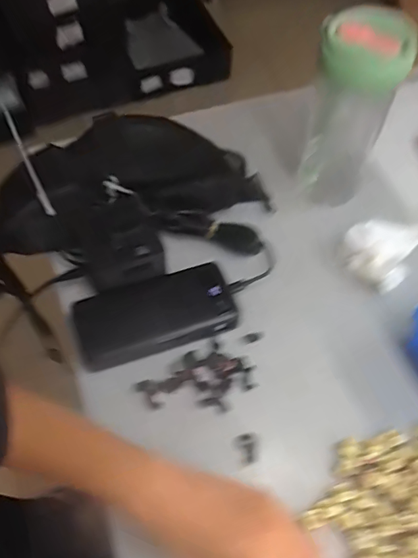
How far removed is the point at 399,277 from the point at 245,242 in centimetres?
16.3

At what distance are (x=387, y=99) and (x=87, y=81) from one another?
1700 mm

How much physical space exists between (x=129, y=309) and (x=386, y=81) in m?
0.318

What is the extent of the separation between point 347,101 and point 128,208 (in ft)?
0.777

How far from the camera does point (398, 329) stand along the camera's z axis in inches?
18.60

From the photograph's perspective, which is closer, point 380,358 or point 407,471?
point 407,471

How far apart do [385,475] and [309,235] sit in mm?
266

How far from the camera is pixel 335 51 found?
46.4cm

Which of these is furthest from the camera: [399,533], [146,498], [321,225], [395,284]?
[321,225]

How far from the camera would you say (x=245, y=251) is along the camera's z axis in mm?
525

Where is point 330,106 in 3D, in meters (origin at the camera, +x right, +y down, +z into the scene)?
(0.120, -0.168, 0.519)

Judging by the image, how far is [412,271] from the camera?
0.521 meters

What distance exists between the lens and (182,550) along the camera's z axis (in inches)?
11.61

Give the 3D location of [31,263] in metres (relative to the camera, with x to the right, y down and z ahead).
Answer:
(-0.202, -0.016, 0.547)

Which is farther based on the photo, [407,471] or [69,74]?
[69,74]

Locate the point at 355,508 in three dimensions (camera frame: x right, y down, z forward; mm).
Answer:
(118, 184, 370)

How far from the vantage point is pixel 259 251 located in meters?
0.527

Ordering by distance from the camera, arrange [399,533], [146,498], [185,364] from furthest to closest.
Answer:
[185,364], [399,533], [146,498]

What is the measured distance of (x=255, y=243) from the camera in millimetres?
530

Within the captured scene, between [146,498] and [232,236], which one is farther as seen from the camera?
[232,236]

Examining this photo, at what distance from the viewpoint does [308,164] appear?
23.35 inches

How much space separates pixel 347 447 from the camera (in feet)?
1.306

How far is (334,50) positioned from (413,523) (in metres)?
0.403
